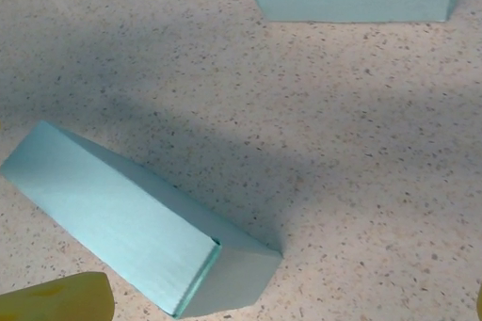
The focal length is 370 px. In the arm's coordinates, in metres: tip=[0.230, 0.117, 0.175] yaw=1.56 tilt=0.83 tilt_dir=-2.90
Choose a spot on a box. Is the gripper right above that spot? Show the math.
Box: pixel (128, 216)
Spot straight below the gripper: (360, 285)
Offset right in the picture: about -0.105 m
Offset up in the picture: about 0.035 m
Picture right, in the arm's axes = (cos(yaw), sin(yaw)) = (cos(1.56), sin(1.56)) = (0.011, 1.000)
Picture up, in the arm's axes = (-sin(yaw), cos(yaw)) = (-1.000, 0.011)
Move = offset right * picture right + offset up * picture up = -0.105 * (0.011, 1.000) + 0.035 * (-1.000, 0.011) = (-0.036, -0.105) m
Goal = tip + move = (0.230, 0.117) + (-0.036, -0.105) = (0.194, 0.012) m
Distance to move = sqrt((-0.036)^2 + (-0.105)^2) = 0.111 m
Lined up (within 0.02 m)? 0.111 >= 0.02, so no
